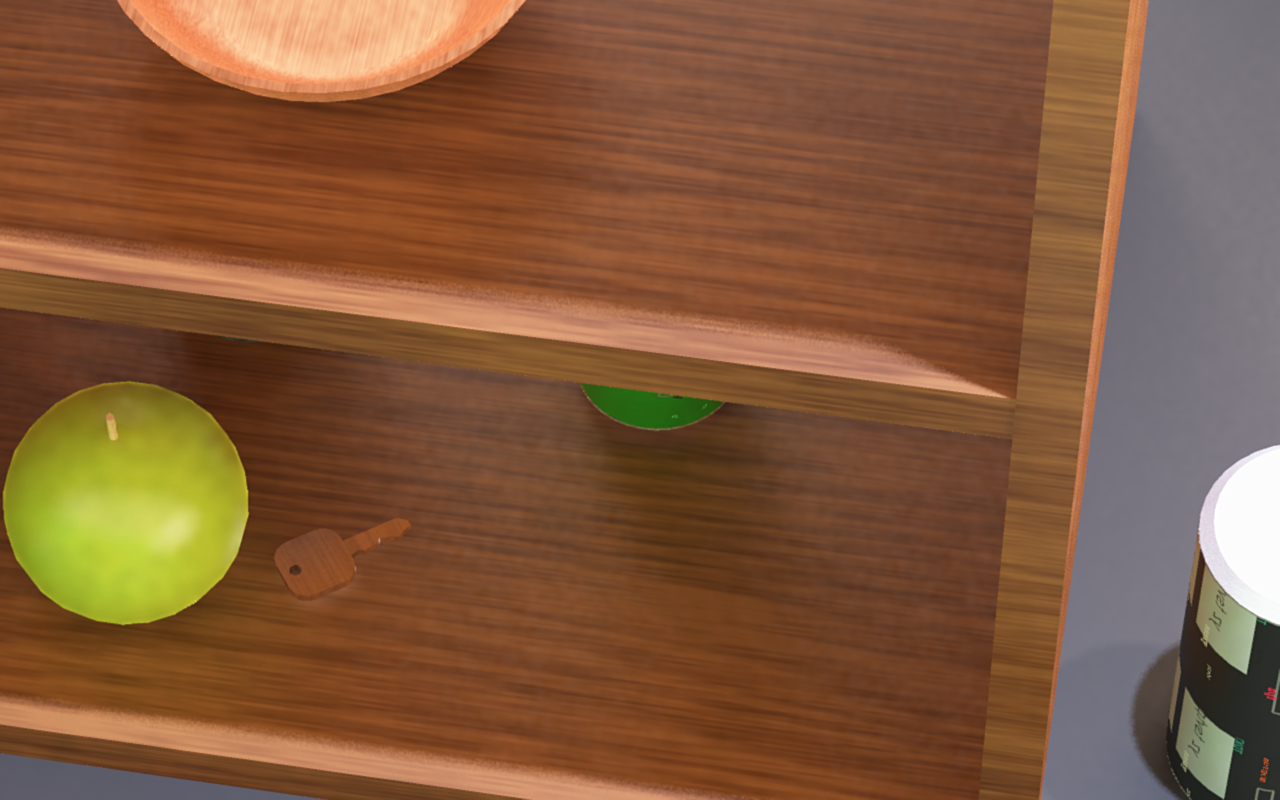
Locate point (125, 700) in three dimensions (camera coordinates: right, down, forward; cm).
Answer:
(-15.9, 9.3, 133.3)

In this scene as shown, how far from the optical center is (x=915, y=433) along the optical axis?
54.70 inches

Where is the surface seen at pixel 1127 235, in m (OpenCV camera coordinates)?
(0.165, -0.056, 1.459)

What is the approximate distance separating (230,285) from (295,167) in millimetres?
43

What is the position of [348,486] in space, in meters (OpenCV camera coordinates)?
(-0.093, 0.028, 1.380)

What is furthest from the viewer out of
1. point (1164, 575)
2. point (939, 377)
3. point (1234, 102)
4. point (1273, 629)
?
point (1234, 102)

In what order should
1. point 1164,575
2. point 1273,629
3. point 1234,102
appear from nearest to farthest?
point 1273,629, point 1164,575, point 1234,102

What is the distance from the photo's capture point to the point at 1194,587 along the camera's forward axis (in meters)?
1.256

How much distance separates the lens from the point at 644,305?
1128mm

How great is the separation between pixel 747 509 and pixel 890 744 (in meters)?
0.098

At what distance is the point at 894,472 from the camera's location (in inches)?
54.35

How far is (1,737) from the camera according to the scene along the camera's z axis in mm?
1335

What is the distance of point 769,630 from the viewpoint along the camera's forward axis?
1.345 meters

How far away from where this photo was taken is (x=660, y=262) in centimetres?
113.6

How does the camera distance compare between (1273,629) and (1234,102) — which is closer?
(1273,629)

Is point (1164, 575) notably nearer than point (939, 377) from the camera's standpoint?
No

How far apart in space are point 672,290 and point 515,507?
0.256 metres

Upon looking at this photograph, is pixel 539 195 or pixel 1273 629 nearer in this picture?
pixel 539 195

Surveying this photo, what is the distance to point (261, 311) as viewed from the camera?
1.134 m

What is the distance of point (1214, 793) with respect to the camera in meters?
1.307

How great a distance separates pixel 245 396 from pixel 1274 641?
14.18 inches

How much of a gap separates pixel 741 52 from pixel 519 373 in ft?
0.376
